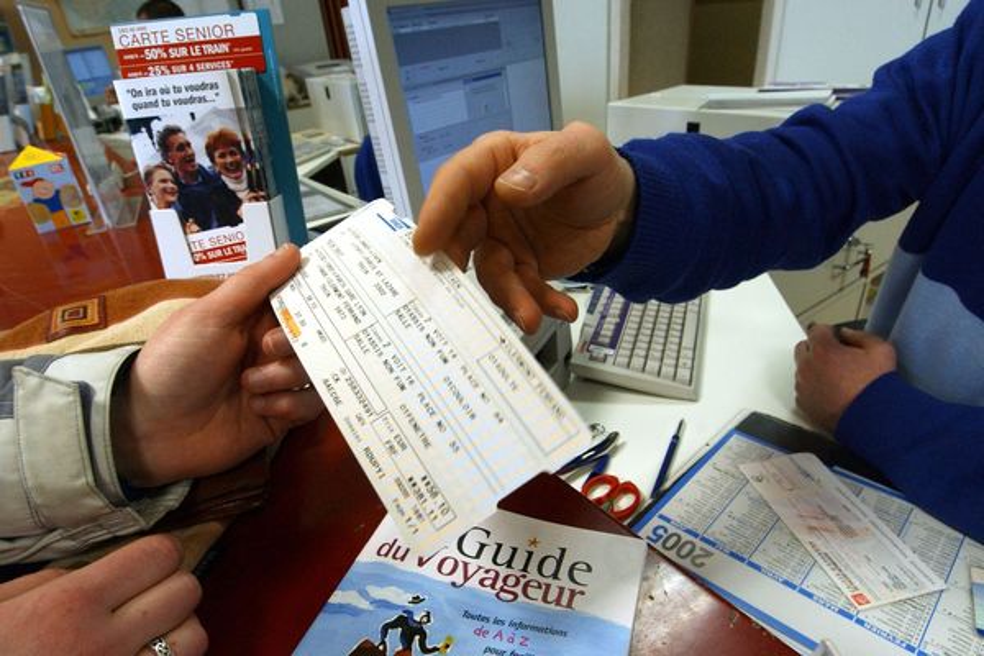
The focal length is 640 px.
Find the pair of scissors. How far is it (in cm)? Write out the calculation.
Position in the image: (614, 496)
Endpoints: (584, 482), (638, 507)
Size in the image = sqrt((638 - 584)^2 + (507 - 482)^2) = 60 px
Physical size ≈ 6.4 cm
Distance = focal length * physical size / size in the image = 640 * 6.4 / 60 = 68.3 cm
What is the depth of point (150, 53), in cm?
78.8
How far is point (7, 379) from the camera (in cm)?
55.1
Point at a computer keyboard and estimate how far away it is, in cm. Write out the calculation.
Position in the image: (643, 345)
Endpoints: (581, 335), (702, 353)
Size in the image = sqrt((702 - 581)^2 + (353 - 335)^2) = 122 px
Physical size ≈ 17.3 cm
Distance = focal length * physical size / size in the image = 640 * 17.3 / 122 = 90.8 cm
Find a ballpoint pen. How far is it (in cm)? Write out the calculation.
Position in the image: (668, 460)
Endpoints: (651, 497), (683, 420)
Size in the image = sqrt((683 - 651)^2 + (497 - 420)^2) = 83 px
Physical size ≈ 9.4 cm
Distance = focal length * physical size / size in the image = 640 * 9.4 / 83 = 72.5 cm
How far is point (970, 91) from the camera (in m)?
0.79
